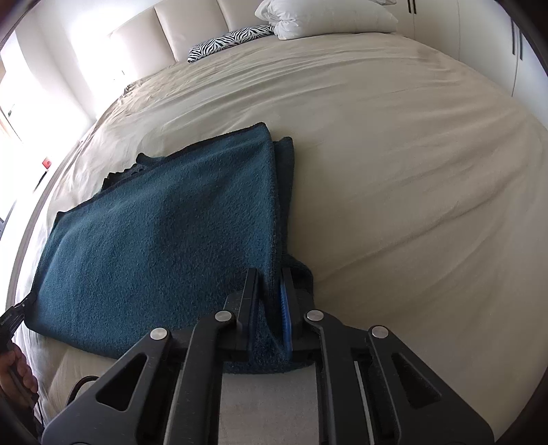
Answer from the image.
[request] What distance is the surface at (172, 303) from the camera at? (in cm)
[reply] About 15.2 cm from the camera.
[request] Guess how far the surface at (391, 299) is from the lens. (in cm)
[reply] Maybe 12.8 cm.
[request] What's the 3D distance the surface at (381, 151) to the surface at (172, 303)? (in cm)
[reply] Straight line: 25.6 cm.
